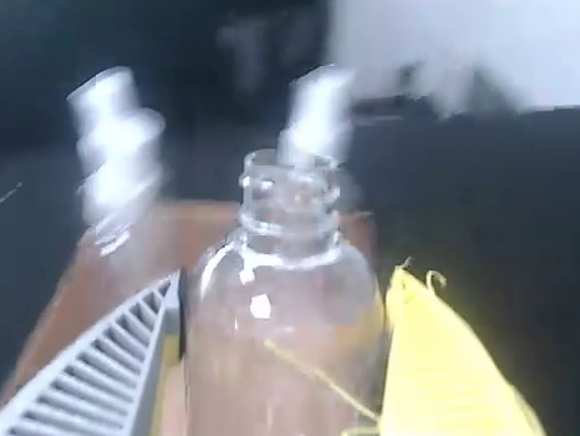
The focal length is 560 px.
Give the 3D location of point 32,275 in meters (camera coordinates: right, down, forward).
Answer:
(-0.179, 0.040, 0.388)

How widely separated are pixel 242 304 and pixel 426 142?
46.1 centimetres

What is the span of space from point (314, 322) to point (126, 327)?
38mm

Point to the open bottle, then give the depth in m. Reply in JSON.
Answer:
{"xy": [280, 317], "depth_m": 0.108}

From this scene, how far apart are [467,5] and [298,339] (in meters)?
1.495

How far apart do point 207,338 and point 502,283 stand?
32.1 centimetres

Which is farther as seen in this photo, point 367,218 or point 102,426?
point 367,218

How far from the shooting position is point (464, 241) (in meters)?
0.427

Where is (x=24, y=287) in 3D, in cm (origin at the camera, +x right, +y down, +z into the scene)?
(-18.1, 4.7, 37.9)

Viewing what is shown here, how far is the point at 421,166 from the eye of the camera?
0.509 meters

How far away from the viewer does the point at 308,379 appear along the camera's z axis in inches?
4.26

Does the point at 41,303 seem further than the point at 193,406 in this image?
Yes

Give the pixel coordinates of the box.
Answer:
[196, 234]

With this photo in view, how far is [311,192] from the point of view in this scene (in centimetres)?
10.8

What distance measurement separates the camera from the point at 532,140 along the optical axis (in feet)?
1.792

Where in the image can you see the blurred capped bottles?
(113,150)

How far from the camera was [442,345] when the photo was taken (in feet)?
0.348

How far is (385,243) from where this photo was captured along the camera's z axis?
425 mm

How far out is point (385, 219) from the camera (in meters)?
0.447

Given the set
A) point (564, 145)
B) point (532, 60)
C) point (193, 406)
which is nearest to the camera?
point (193, 406)
